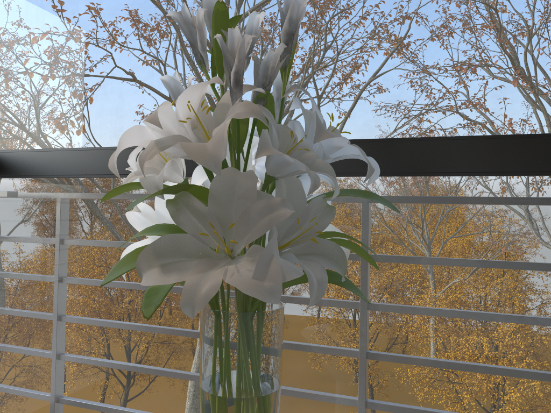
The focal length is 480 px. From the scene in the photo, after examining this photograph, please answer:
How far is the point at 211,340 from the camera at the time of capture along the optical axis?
747 mm

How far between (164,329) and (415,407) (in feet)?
9.05

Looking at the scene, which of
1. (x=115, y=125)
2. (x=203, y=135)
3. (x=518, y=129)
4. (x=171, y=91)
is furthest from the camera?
(x=115, y=125)

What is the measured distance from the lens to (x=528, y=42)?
10.3 meters

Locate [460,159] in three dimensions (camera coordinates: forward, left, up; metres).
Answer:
(1.11, -0.43, 0.10)

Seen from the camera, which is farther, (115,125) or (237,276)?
(115,125)

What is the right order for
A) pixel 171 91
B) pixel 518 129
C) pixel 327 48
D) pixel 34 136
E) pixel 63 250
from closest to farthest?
pixel 171 91 < pixel 518 129 < pixel 63 250 < pixel 34 136 < pixel 327 48

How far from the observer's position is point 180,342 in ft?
117

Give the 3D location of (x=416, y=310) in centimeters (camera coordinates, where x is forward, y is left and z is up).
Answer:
(448, -132, -102)

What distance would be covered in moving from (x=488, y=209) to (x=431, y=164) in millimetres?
1822

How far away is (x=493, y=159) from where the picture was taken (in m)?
1.09

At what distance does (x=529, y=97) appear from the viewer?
37.1 ft

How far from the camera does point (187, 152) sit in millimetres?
602

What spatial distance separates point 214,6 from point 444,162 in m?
0.67

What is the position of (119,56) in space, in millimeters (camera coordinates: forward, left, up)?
(3800, 1245, 1160)

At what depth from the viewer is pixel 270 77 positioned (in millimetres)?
746

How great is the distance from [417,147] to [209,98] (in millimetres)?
11998

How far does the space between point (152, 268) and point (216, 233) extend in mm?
100

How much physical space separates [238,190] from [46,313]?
5889mm

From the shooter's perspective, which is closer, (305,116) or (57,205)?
(305,116)

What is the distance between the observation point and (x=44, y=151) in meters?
1.53

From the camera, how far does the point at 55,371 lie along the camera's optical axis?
560 centimetres

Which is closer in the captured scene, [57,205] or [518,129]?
[518,129]
